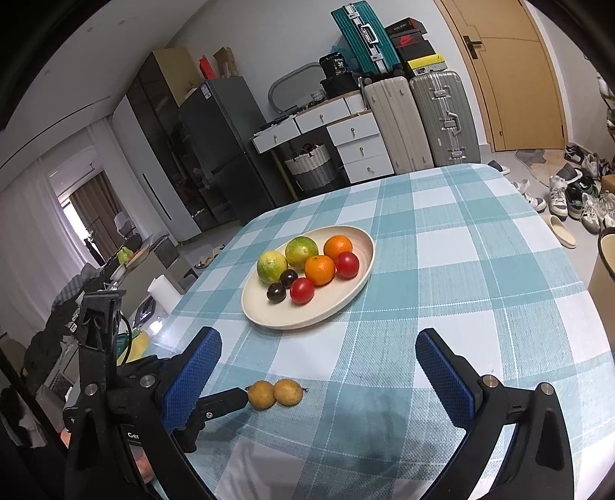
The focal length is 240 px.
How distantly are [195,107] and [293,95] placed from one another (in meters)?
0.867

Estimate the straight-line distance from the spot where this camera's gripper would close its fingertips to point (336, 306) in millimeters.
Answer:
106

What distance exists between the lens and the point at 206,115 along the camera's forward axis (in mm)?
1545

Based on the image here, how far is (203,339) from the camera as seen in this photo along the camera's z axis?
9.0cm

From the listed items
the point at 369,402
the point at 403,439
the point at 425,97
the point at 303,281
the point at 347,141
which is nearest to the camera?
the point at 403,439

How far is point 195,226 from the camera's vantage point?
2642mm

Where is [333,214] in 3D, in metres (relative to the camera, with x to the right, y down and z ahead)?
(0.031, -0.107, 0.480)

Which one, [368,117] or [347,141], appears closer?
[368,117]

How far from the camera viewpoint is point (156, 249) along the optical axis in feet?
4.513

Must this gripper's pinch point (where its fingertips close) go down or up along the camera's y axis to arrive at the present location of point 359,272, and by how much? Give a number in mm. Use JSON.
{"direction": "up", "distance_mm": 28}

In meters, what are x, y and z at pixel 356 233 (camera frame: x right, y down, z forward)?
(0.055, -0.047, 0.334)

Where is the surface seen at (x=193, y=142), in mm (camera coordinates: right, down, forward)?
(-1178, -1173, 1779)

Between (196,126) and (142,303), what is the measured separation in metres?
1.677

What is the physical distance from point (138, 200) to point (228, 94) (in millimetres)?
2030

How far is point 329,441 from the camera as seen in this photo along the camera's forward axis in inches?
5.86

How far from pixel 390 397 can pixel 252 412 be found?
5.25 inches

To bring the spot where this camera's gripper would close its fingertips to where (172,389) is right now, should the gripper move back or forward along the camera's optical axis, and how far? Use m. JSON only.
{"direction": "back", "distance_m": 0.069}

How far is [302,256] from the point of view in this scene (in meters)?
0.320

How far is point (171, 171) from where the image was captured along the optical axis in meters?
2.173

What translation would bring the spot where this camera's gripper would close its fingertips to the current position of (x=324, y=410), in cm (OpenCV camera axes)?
(0.4, 8.6, 4.5)

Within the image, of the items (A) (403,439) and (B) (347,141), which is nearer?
(A) (403,439)

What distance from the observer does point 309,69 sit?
1433 mm

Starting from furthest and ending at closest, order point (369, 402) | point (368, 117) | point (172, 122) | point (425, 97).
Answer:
1. point (172, 122)
2. point (368, 117)
3. point (425, 97)
4. point (369, 402)

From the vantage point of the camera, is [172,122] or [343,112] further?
[172,122]

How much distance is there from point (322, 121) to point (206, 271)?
136.7 cm

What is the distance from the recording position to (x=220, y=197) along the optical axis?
2269 millimetres

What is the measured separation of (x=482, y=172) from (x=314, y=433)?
516 millimetres
